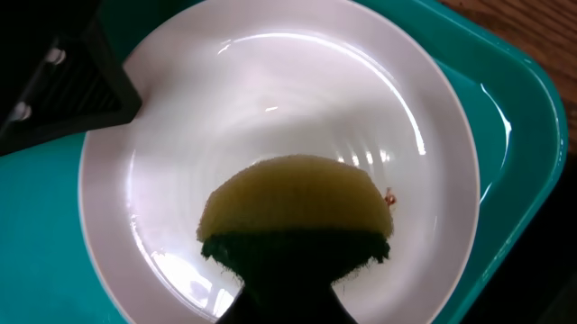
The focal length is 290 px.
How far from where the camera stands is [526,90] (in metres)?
0.136

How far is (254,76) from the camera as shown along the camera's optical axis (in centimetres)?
15.7

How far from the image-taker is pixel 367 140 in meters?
0.152

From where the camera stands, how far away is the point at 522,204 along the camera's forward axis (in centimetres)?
13.2

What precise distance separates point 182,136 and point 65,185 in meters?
0.077

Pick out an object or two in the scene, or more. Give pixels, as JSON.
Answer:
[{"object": "sponge", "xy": [293, 211]}]

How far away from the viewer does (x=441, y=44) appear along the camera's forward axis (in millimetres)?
149

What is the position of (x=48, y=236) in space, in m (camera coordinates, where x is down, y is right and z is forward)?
(0.044, -0.139, 0.169)

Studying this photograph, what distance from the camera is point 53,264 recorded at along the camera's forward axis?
0.168 m

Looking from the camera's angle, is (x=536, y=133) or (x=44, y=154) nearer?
(x=536, y=133)

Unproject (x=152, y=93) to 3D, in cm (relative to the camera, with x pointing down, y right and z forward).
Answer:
(-3.7, -7.2, 15.8)

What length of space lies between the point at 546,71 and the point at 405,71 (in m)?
0.071

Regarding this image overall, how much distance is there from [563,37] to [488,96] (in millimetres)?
46

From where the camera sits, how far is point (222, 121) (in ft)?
0.521

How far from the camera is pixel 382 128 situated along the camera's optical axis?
15.1 centimetres

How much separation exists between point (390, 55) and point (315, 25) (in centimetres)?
4.2
